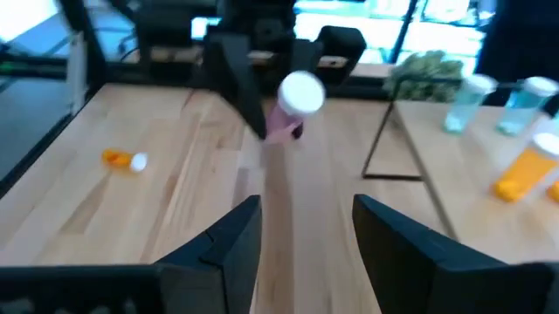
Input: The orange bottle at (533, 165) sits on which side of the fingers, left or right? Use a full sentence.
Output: Horizontally, the orange bottle at (533, 165) is offset from the gripper to the right.
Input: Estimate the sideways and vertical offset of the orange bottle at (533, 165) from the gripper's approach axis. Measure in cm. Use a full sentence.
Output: The alignment correction needed for the orange bottle at (533, 165) in the gripper's frame is 18.7 cm right and 2.9 cm down.
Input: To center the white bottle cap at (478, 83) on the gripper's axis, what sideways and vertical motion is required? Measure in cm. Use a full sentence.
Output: The sideways and vertical offset from the gripper's axis to the white bottle cap at (478, 83) is 18.1 cm right and 2.6 cm up.
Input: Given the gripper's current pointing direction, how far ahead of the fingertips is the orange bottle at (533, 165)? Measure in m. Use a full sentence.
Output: The orange bottle at (533, 165) lies ahead of the gripper tips, along the gripper axis, by 0.111 m.
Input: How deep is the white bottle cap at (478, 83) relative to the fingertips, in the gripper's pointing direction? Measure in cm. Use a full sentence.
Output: Depth-wise, along the approach, the white bottle cap at (478, 83) lies in front of the fingers by 19.2 cm.
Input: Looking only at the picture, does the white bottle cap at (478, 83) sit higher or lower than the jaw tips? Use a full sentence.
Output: The white bottle cap at (478, 83) is higher in the picture.
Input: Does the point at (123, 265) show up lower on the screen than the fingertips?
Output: Yes.
